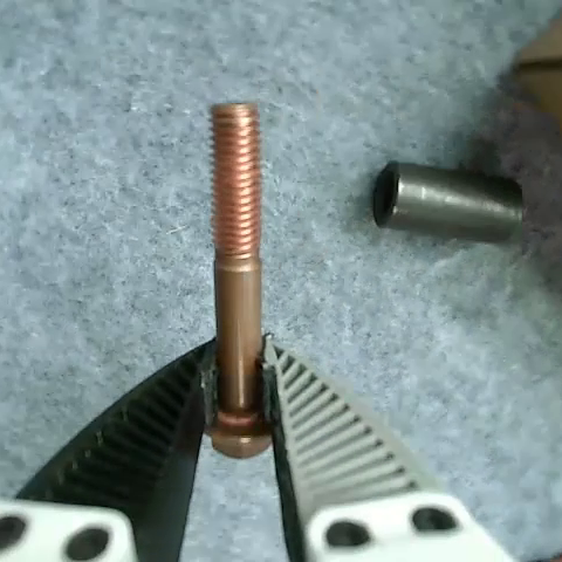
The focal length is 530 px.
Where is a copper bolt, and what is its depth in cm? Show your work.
Position in the image: (239, 432)
Endpoints: (229, 104), (241, 457)
Span in the image = sqrt((241 - 229)^2 + (457 - 104)^2) = 353 px
Physical span ≈ 7.2 cm
Depth = focal length * physical span / span in the image = 530 * 7.2 / 353 = 10.8 cm
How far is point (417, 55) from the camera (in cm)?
14.6
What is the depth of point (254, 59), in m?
0.144
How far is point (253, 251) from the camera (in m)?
0.100
